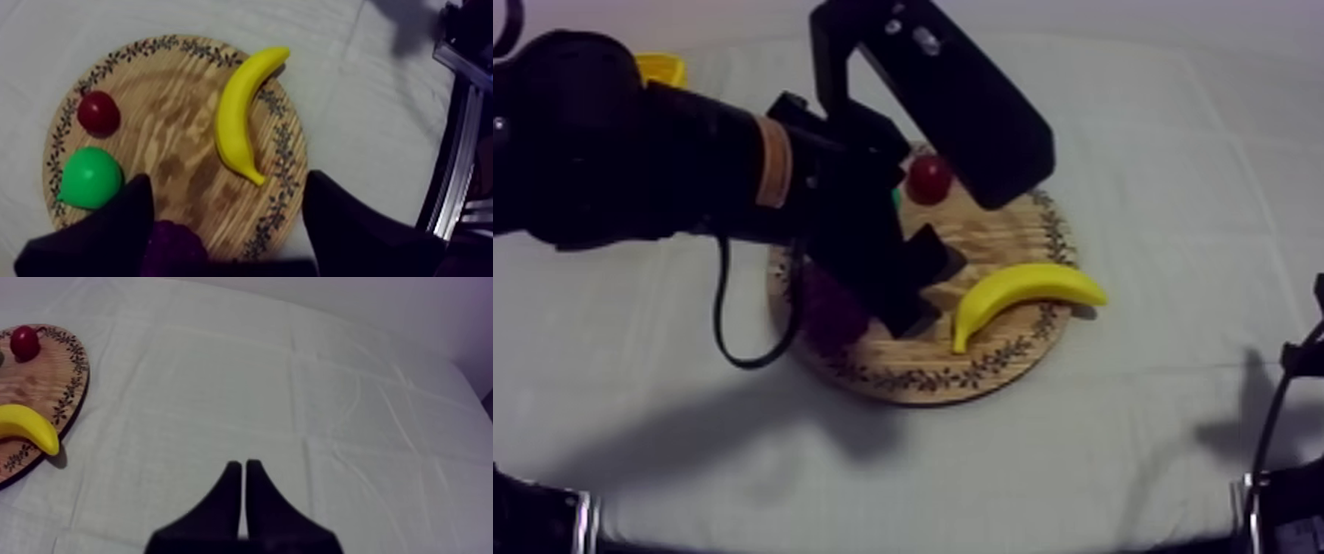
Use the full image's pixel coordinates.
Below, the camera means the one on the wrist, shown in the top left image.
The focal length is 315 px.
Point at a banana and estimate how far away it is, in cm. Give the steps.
Location: (241, 118)
Edges: (236, 172), (258, 51)
Size in pixels = sqrt((258 - 236)^2 + (172 - 51)^2) = 123 px
Physical size: about 13.7 cm
Distance from the camera = focal length * physical size / size in pixels = 315 * 13.7 / 123 = 35.1 cm
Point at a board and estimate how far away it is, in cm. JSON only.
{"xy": [171, 110], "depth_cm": 37.4}
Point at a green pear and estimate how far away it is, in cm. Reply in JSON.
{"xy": [89, 178], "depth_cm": 30.9}
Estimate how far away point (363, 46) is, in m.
0.379
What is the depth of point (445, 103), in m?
0.336
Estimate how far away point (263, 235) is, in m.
0.309
